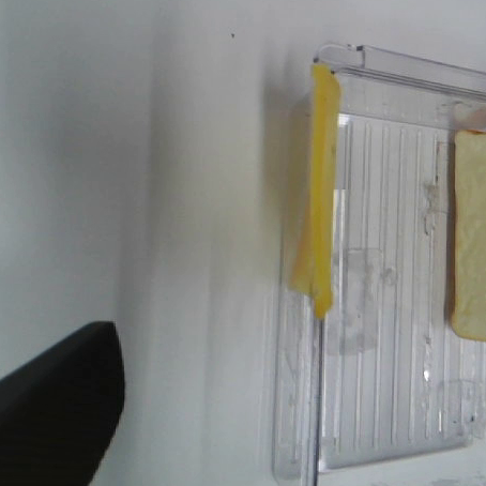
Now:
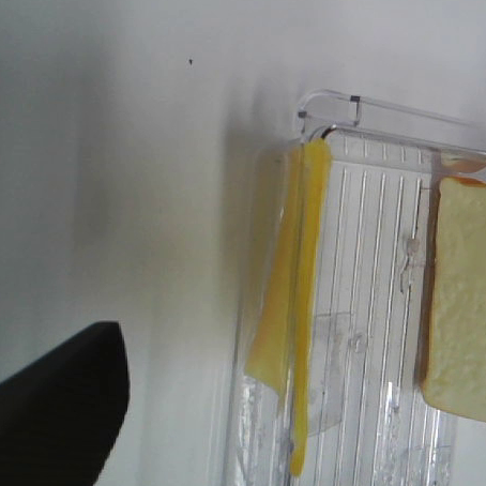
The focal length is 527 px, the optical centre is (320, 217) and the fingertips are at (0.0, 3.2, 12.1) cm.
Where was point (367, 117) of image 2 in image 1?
[372, 62]
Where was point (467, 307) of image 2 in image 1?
[484, 241]
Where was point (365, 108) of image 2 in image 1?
[370, 55]
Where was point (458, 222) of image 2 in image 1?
[472, 167]
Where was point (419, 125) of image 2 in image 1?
[422, 71]
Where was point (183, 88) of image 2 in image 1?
[228, 55]
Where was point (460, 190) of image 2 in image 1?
[472, 139]
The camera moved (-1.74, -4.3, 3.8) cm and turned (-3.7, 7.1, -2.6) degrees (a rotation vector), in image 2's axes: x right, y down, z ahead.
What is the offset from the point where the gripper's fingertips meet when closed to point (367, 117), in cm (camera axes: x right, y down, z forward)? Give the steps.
Match in image 1: (372, 62)
Lens distortion: small
Corrected for the turn = (372, 62) rotated by (3.7, -7.1, 2.6) degrees = (315, 26)
Parallax in y = 26 − 117 = -91 px
Pixels from centre = 26 − 217 = -191 px
Depth = (focal length × move down − pixels from centre × move ahead) / parallax = (527 × (-4.3) − (-191) × 3.8) / (-91) = (-2266.1 − (-725.8)) / (-91) = -1540.3 / (-91) = 16.9 cm
Right of the camera = (x − centre x) × depth / focal length = (367 − 320) × 16.9 / 527 = 1.5 cm
Down from the camera = (y − centre y) × depth / focal length = (117 − 217) × 16.9 / 527 = -3.2 cm
Offset = (right, down, depth) − fingertips = (1.5, -3.2, 16.9) − (0.0, 3.2, 12.1) = (1.5, -6.4, 4.8) cm
If I closed now, would that point be between the fingertips? no
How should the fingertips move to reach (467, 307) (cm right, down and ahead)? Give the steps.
Match in image 1: (484, 241)
Lens distortion: small
Corrected for the turn = (484, 241) rotated by (3.7, -7.1, 2.6) degrees = (414, 212)
Parallax in y = 212 − 307 = -95 px
Pixels from centre = 212 − 217 = -5 px
Depth = (focal length × move down − pixels from centre × move ahead) / parallax = (527 × (-4.3) − (-5) × 3.8) / (-95) = (-2266.1 − (-19)) / (-95) = -2247.1 / (-95) = 23.7 cm
Right of the camera = (x − centre x) × depth / focal length = (467 − 320) × 23.7 / 527 = 6.6 cm
Down from the camera = (y − centre y) × depth / focal length = (307 − 217) × 23.7 / 527 = 4.0 cm
Offset = (right, down, depth) − fingertips = (6.6, 4.0, 23.7) − (0.0, 3.2, 12.1) = (6.6, 0.8, 11.6) cm
If I closed now, would that point be between the fingertips? no
